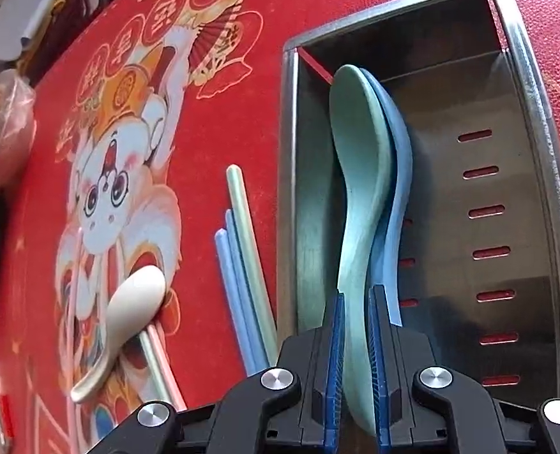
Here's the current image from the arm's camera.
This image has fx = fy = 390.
what depth is the surface at 368,177 at
Use cm. Round it. ~14 centimetres.
Estimate the distance from the camera to the surface at 209,149. Use cm. Round it. ~24 centimetres.
What is the distance between the camera and the surface at 177,50, in cm? Round it. ~30 centimetres.
Check which of the surface at 46,222 and the surface at 398,68 is farther from the camera. The surface at 46,222.
how far the surface at 46,222 from the surface at 457,277
Use cm. Round it. ~43 centimetres.
Camera distance of the surface at 363,433, in cm? Round it. ~14 centimetres.
